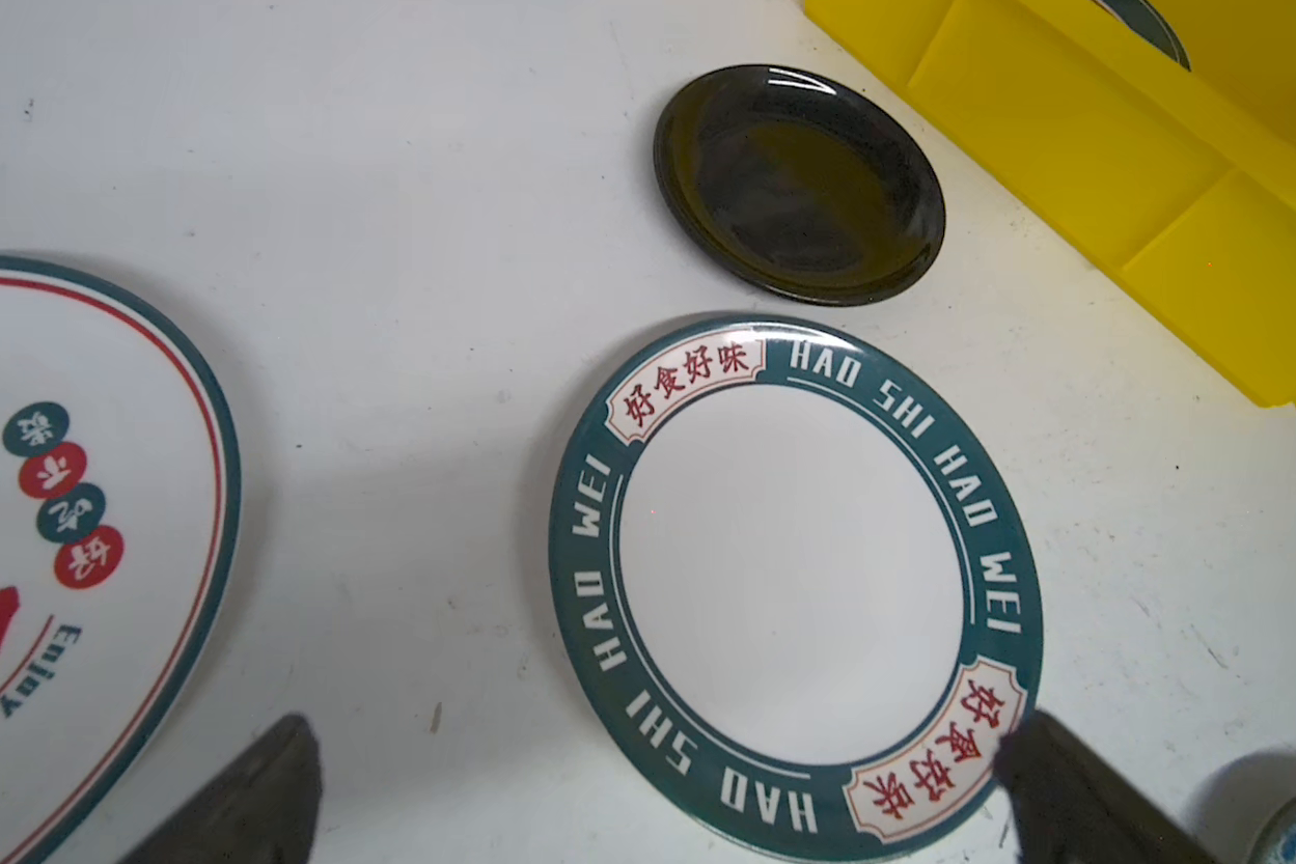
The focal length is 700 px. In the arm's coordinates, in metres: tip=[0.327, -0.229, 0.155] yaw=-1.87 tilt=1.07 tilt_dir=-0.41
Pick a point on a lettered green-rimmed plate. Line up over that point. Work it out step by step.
Lettered green-rimmed plate: pixel (795, 580)
Spot straight below the gripper: (558, 811)
Offset right in the image ≈ 0.083 m
Offset up in the image ≈ 0.068 m
Image right, in the arm's axes = (cos(yaw), sin(yaw)) = (cos(-1.87), sin(-1.87)) = (-0.295, -0.956)
Image up, in the arm's axes = (-sin(yaw), cos(yaw)) = (0.956, -0.295)
Move = offset right * image right + offset up * image up = 0.083 * (-0.295, -0.956) + 0.068 * (0.956, -0.295) = (0.041, -0.099) m
New position = tip + move = (0.327, -0.229) + (0.041, -0.099) = (0.368, -0.328) m
Distance to move = sqrt(0.041^2 + (-0.099)^2) = 0.107 m
Already lined up (within 0.02 m)? 0.107 >= 0.02, so no
